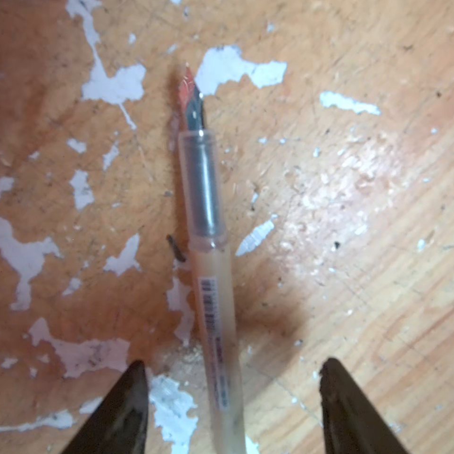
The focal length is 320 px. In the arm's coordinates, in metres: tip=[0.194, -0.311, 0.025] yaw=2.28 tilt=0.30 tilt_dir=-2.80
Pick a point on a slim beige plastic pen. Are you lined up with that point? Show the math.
Slim beige plastic pen: pixel (209, 243)
Spot straight below the gripper: (226, 366)
Offset right in the picture ≈ -0.004 m
Offset up in the picture ≈ 0.038 m
Picture right, in the arm's axes = (cos(yaw), sin(yaw)) = (cos(2.28), sin(2.28)) = (-0.651, 0.759)
Picture up, in the arm's axes = (-sin(yaw), cos(yaw)) = (-0.759, -0.651)
Move = offset right · picture right + offset up · picture up = -0.004 · (-0.651, 0.759) + 0.038 · (-0.759, -0.651) = (-0.026, -0.028) m
New position = tip + move = (0.194, -0.311) + (-0.026, -0.028) = (0.168, -0.339) m
Length of the move = √((-0.026)² + (-0.028)²) = 0.038 m
Lined up (within 0.02 m)? 0.038 ≥ 0.02, so no
